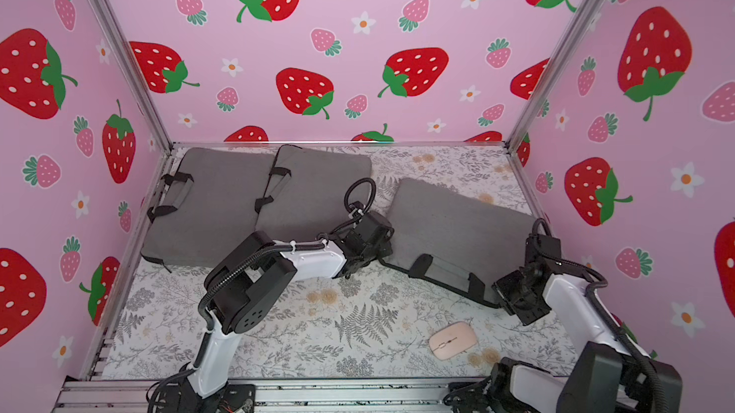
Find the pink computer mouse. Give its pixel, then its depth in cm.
(447, 342), 81.3 cm
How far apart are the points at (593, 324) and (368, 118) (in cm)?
83.7
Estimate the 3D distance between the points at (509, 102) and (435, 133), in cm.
23.9
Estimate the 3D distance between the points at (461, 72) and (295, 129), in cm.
54.5
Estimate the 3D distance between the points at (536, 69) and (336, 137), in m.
0.63
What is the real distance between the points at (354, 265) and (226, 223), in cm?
42.2
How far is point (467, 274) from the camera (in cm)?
89.2
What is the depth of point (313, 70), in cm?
105.8
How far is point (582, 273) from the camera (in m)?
0.61
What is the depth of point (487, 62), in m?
1.04
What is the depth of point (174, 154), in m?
1.23
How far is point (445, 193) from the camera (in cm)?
108.4
